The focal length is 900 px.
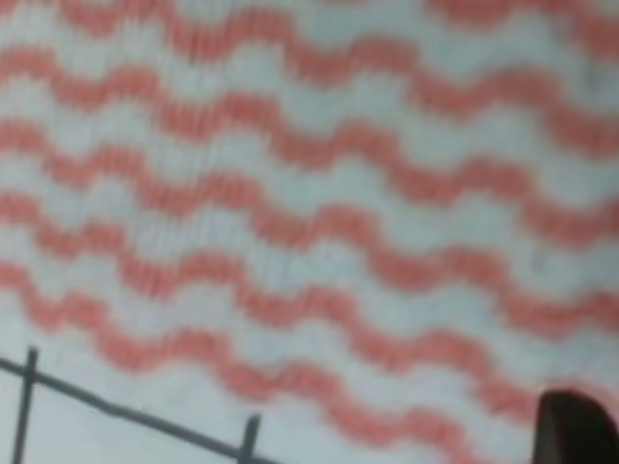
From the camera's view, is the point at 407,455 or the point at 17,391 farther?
the point at 17,391

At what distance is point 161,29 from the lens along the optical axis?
0.16 meters

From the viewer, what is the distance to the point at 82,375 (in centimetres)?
17.4

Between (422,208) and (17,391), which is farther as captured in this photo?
(17,391)

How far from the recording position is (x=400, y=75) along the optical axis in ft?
0.47

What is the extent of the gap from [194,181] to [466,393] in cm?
5.9

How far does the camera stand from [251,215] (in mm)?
156

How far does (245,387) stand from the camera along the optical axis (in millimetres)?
162

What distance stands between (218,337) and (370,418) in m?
0.03

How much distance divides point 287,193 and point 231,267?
1.7 cm

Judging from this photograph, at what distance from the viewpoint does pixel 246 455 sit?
16.5 centimetres

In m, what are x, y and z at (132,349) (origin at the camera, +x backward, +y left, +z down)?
(-0.169, 0.033, 0.022)

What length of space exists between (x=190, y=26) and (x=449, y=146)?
0.160 feet

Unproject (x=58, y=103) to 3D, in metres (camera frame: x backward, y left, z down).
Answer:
(-0.165, 0.045, -0.023)

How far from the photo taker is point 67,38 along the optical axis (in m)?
0.16

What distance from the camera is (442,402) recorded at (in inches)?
5.93

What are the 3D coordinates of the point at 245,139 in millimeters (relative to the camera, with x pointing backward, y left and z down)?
(-155, 11, -16)

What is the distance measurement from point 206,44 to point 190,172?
0.02m

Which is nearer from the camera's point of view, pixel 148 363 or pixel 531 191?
pixel 531 191

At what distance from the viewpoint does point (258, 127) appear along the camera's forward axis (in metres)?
0.15

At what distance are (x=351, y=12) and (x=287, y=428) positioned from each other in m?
0.07
